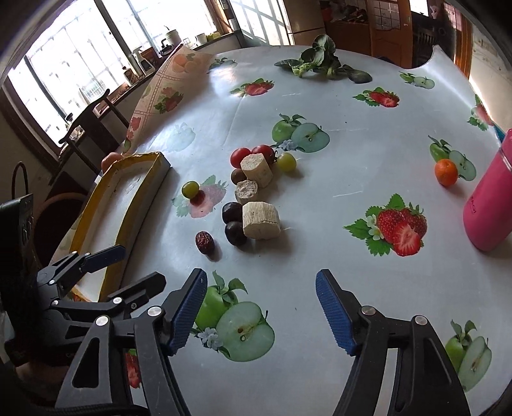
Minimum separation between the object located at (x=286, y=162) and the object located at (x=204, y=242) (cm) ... 12.1
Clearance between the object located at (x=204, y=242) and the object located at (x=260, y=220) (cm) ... 4.3
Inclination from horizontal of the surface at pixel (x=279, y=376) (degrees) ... 0
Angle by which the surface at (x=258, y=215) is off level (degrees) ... 10
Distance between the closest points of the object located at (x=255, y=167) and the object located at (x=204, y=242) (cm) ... 8.3
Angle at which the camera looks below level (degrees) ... 50
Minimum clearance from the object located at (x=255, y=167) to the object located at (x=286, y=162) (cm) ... 1.2
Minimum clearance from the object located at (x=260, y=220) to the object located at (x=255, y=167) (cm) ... 4.9
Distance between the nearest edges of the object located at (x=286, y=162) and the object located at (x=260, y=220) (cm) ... 6.9
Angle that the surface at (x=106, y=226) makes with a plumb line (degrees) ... 86
